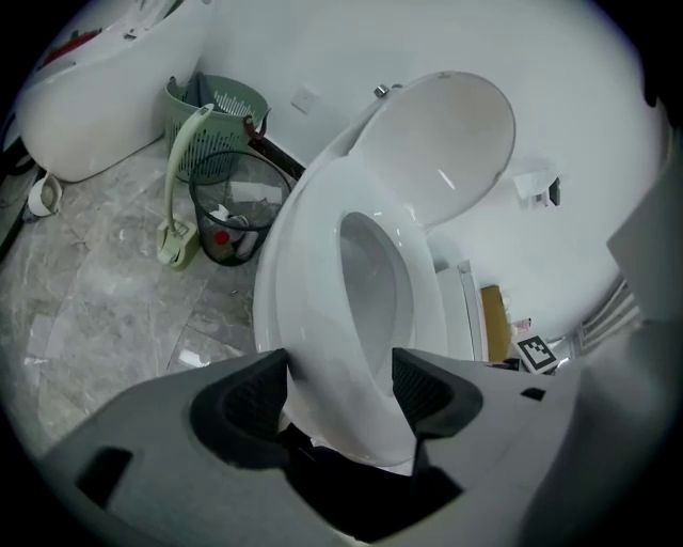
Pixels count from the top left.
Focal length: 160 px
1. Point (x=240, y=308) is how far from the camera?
around 46 cm
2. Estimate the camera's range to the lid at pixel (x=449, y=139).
around 28 cm
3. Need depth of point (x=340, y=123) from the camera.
around 54 cm
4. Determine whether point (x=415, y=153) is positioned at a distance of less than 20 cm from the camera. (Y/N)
N
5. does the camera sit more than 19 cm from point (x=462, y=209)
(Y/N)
Y
